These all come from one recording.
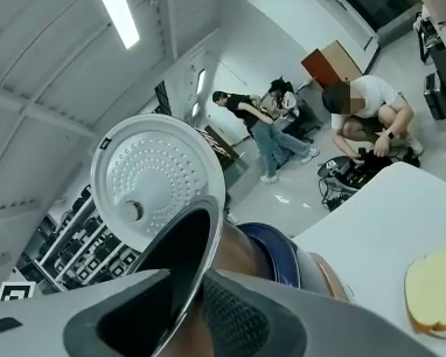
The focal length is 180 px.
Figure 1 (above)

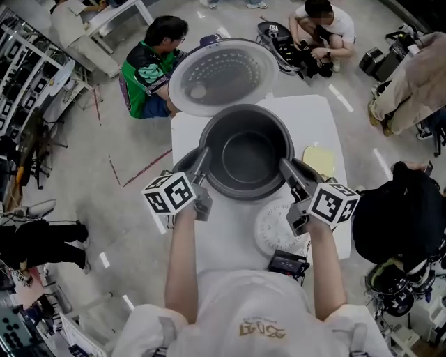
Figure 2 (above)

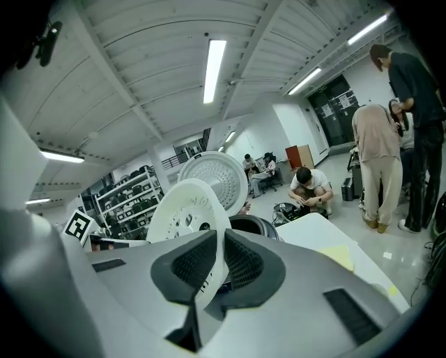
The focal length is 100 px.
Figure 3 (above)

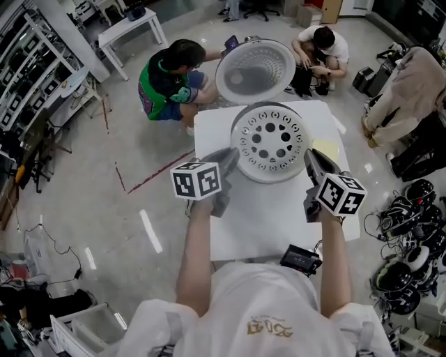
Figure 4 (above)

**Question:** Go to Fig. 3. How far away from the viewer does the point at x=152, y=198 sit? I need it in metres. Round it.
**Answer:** Around 2.4m.

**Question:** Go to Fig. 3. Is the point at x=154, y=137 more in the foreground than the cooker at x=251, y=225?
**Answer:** no

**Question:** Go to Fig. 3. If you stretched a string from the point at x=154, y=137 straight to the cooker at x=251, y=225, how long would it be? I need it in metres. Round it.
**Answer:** About 3.5m.

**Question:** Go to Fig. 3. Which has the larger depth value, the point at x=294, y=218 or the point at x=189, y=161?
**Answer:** The point at x=294, y=218 is farther.

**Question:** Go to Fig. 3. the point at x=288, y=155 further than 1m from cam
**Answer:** yes

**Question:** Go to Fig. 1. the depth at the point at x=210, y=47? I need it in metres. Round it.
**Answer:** I'd say 3.5m.

